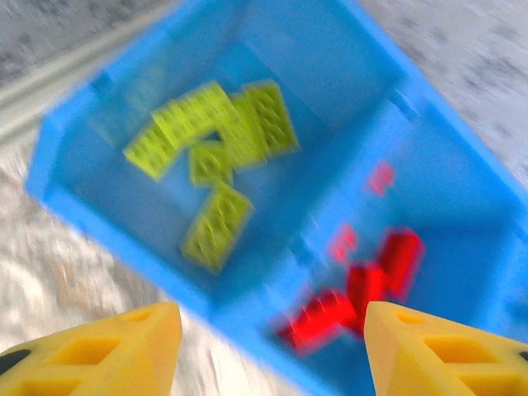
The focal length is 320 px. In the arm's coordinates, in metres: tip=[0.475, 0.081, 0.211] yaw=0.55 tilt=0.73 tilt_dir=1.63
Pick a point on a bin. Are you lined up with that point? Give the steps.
Bin: at (313, 82)
Spot straight below the gripper: (193, 284)
Gap right in the picture ≈ 0.103 m
Gap up in the picture ≈ 0.175 m
Picture right, in the arm's axes = (cos(yaw), sin(yaw)) = (cos(0.55), sin(0.55)) = (0.853, 0.523)
Picture up, in the arm's axes = (-sin(yaw), cos(yaw)) = (-0.523, 0.853)
Move = gap right * picture right + gap up * picture up = 0.103 * (0.853, 0.523) + 0.175 * (-0.523, 0.853) = (-0.004, 0.203) m
New position = tip + move = (0.475, 0.081) + (-0.004, 0.203) = (0.471, 0.284) m
Distance to move = sqrt((-0.004)^2 + 0.203^2) = 0.203 m
Lined up (within 0.02 m)? 0.203 >= 0.02, so no
